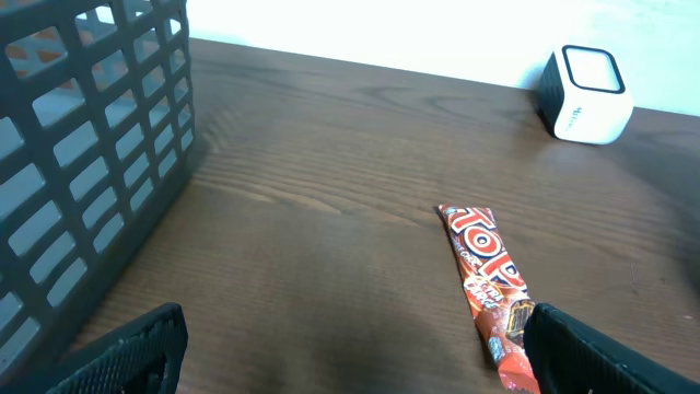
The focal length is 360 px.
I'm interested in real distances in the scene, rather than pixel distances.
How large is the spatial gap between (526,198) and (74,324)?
15.37 inches

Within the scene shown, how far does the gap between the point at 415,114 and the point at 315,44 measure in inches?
8.80

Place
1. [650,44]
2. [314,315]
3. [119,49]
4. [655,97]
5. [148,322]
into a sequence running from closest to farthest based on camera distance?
[148,322], [119,49], [314,315], [650,44], [655,97]

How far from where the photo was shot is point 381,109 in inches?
18.63

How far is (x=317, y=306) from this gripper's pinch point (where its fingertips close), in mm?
164

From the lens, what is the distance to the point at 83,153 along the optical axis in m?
0.173

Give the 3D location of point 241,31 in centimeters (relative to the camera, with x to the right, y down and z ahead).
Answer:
(-17.9, -27.0, 57.3)

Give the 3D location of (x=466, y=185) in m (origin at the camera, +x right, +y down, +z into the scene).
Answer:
(0.121, -0.013, 0.373)

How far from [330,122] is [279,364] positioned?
0.292 meters

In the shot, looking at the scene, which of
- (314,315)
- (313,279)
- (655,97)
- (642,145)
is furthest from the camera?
(655,97)

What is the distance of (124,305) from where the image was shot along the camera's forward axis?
0.235m

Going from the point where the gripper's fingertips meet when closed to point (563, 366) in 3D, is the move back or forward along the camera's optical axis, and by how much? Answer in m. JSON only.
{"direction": "back", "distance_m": 0.018}

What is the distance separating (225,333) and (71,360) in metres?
0.178

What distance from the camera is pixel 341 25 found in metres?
0.552

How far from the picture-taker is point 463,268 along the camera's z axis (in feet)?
0.925

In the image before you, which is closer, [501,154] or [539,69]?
[501,154]

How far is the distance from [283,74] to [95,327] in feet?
1.303

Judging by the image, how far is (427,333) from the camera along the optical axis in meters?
0.246

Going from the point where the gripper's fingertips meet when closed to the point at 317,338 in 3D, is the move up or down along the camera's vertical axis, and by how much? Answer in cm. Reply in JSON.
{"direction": "down", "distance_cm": 6.0}

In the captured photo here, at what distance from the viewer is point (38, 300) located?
0.169 meters

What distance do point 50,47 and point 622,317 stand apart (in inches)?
15.53

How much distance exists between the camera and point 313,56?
0.580 m

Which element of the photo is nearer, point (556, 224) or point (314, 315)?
point (314, 315)

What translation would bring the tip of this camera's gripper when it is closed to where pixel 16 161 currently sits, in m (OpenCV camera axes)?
(-0.132, -0.048, 0.044)

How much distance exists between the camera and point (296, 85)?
0.497 metres

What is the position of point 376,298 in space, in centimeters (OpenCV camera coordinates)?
(1.8, 7.4, 26.2)

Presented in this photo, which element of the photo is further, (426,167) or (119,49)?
(426,167)
